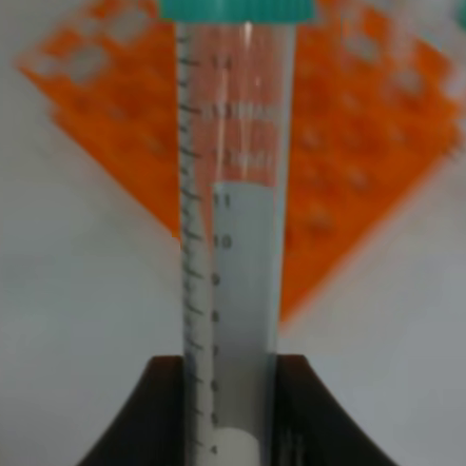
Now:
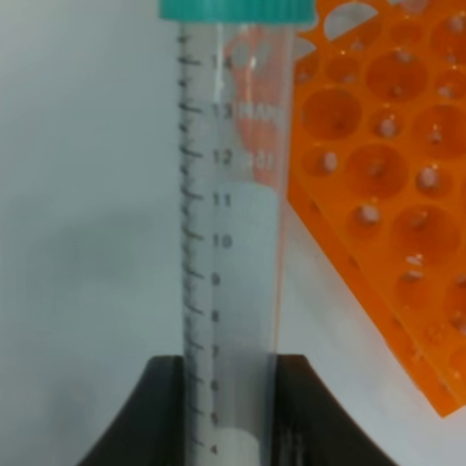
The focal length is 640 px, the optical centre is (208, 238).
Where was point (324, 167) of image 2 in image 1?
[131, 145]
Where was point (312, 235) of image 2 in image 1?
[143, 207]
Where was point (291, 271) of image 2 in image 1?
[131, 240]
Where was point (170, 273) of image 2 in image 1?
[28, 267]
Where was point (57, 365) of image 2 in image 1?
out of view
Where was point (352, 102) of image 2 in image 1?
[143, 89]
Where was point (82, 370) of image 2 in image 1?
out of view
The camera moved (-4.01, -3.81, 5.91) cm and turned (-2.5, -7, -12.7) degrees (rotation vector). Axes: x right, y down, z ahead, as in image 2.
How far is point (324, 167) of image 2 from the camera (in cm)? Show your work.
Same point in image 1: (131, 145)
Lens distortion: small
With the camera's turn undone = (131, 145) rotated by (2.5, 7, 12.7) degrees = (234, 111)
Shift in x = 234 - 324 = -90 px
Pixels from centre = 234 - 208 = 26 px
Depth = (focal length * move right - pixels from centre * move ahead) / shift = (640 * (-4.01) - 26 * 5.91) / (-90) = (-2566.4 - 153.66) / (-90) = -2720.06 / (-90) = 30.2 cm
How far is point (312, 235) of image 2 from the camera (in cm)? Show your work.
Same point in image 1: (143, 207)
Lens distortion: small
With the camera's turn undone = (143, 207) rotated by (2.5, 7, 12.7) degrees = (232, 174)
Shift in x = 232 - 312 = -80 px
Pixels from centre = 232 - 208 = 24 px
Depth = (focal length * move right - pixels from centre * move ahead) / shift = (640 * (-4.01) - 24 * 5.91) / (-80) = (-2566.4 - 141.84) / (-80) = -2708.24 / (-80) = 33.9 cm
